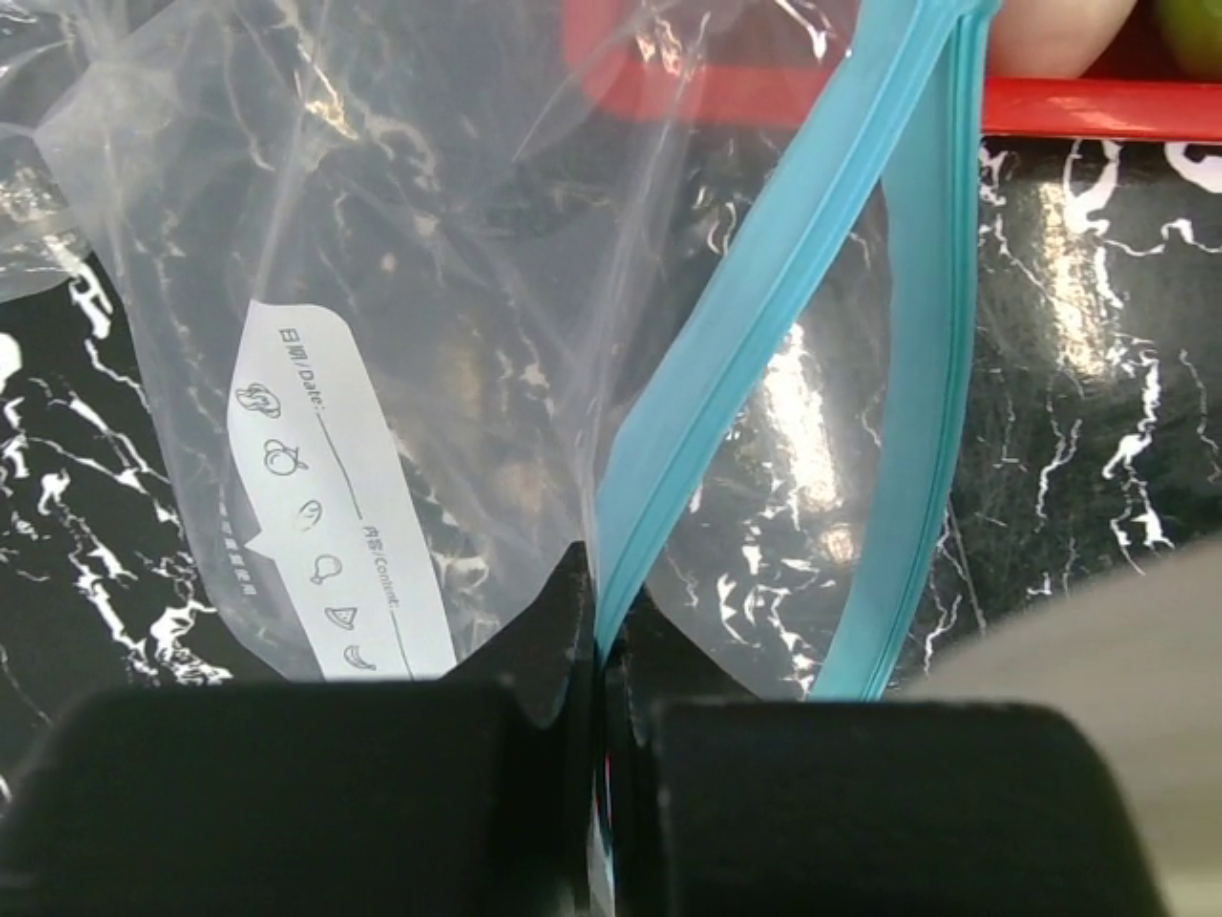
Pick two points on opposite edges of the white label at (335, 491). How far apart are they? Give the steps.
Real size ~ 6.8 cm
Edges: (256, 517), (402, 471)
Apparent size = sqrt((402 - 256)**2 + (517 - 471)**2) = 153 px
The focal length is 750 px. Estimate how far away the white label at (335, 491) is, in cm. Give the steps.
Depth = focal length * real size / apparent size = 750 * 6.8 / 153 = 33.3 cm
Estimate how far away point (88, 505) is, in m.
0.32
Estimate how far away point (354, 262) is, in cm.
29.5
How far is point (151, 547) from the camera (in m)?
0.33
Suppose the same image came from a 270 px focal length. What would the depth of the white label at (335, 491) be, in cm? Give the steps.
Depth = focal length * real size / apparent size = 270 * 6.8 / 153 = 12.0 cm
